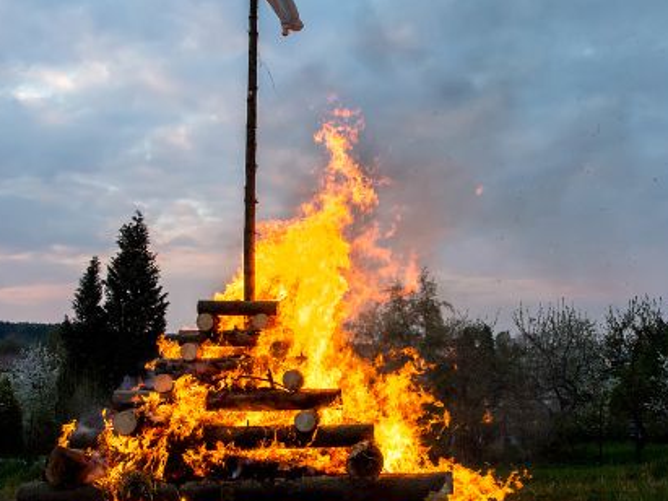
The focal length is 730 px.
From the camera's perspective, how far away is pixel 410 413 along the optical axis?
12.5 metres

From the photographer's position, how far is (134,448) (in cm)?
1071

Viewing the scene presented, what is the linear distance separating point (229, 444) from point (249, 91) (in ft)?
18.5

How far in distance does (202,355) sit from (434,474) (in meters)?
4.02

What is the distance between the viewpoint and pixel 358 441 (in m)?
10.6

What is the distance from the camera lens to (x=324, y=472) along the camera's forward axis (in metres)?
10.3

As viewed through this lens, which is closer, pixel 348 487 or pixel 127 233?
pixel 348 487

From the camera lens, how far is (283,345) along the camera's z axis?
12.0 metres

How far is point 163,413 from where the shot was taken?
11.0m

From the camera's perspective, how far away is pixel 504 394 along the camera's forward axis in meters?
25.5

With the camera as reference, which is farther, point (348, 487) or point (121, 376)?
point (121, 376)

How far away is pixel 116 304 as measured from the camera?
150 ft

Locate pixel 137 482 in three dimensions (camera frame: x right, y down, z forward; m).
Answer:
(-2.72, 3.21, 10.42)

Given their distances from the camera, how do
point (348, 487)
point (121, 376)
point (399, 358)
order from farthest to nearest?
point (121, 376), point (399, 358), point (348, 487)

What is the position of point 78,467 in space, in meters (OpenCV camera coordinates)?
(-3.52, 3.00, 10.38)

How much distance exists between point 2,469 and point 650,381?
22.5 metres

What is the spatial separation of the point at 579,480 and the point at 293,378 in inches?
334

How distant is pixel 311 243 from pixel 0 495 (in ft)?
32.4

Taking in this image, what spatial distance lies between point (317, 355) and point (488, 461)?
13.5 m

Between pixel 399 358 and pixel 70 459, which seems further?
pixel 399 358

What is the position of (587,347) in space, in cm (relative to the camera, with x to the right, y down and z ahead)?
(1086, 416, 3139)

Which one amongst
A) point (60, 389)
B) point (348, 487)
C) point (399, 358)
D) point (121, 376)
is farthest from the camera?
point (121, 376)

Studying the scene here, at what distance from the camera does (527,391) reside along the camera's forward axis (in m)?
26.3
